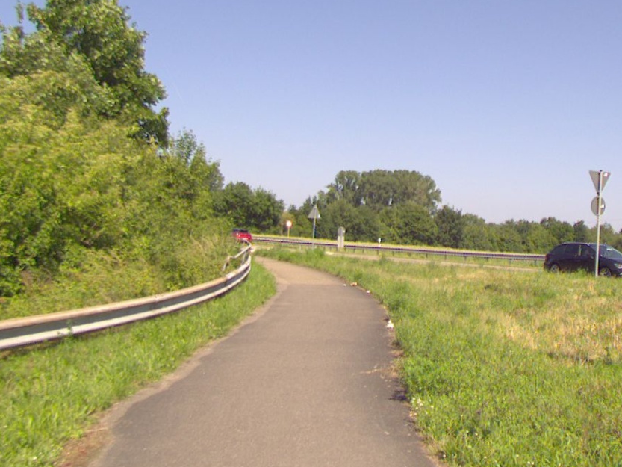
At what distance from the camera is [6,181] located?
11.1 metres

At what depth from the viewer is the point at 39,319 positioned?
343 inches

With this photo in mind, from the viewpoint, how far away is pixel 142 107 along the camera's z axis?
3347 cm

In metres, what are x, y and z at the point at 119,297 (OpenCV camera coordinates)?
(-2.78, 0.90, 11.24)

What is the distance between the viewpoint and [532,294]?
1773 cm

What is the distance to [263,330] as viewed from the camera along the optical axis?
11.2m

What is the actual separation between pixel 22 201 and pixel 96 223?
2.23 meters

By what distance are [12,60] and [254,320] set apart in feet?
44.9

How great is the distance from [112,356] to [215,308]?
433cm

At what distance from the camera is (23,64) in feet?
72.6

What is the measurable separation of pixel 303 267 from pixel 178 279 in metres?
18.5

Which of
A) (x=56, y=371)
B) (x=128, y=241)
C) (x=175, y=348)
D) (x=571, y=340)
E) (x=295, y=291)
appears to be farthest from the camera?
(x=295, y=291)

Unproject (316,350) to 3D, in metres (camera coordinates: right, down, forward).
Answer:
(0.08, 1.42, 9.32)

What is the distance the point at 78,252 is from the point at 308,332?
14.4 feet

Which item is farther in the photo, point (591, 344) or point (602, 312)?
point (602, 312)

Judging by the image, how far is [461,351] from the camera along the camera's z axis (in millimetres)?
8772

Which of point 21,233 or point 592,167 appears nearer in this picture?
point 21,233

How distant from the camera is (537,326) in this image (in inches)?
522

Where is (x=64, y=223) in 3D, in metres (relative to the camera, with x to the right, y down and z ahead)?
(-4.24, -0.18, 13.41)

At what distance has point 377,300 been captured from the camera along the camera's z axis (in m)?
17.9

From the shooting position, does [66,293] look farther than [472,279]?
No

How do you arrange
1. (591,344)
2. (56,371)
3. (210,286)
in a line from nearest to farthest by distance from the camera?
(56,371)
(591,344)
(210,286)

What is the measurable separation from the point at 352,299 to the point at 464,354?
9.26 m
